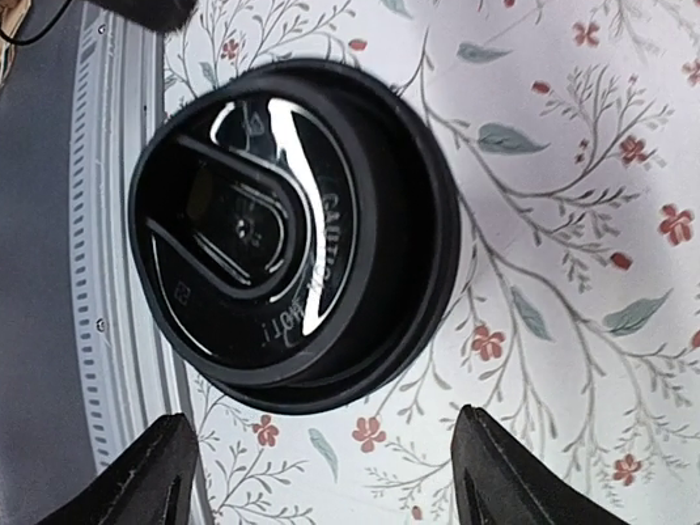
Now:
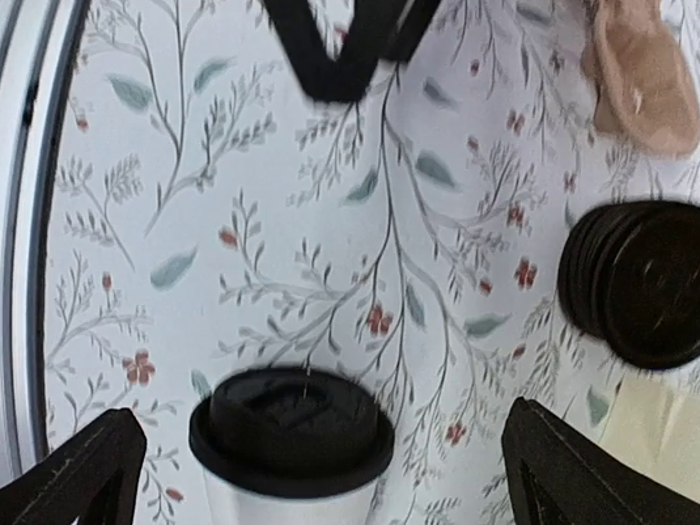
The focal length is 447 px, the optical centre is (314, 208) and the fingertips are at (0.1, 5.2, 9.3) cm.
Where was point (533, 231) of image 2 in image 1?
[666, 159]
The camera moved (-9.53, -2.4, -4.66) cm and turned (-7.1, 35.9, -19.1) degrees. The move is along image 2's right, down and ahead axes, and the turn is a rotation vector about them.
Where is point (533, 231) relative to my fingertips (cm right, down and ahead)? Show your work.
In image 1: (666, 159)
Lens distortion: too large to triangulate
Depth by eye: about 24.9 cm
Right of the camera: about 13.3 cm
Down from the camera: about 1.4 cm
From the fingertips = (right, down, depth) - fingertips = (13.3, 1.4, 24.9) - (0.1, 5.2, 9.3) = (13.2, -3.8, 15.6) cm
Between the fingers? no
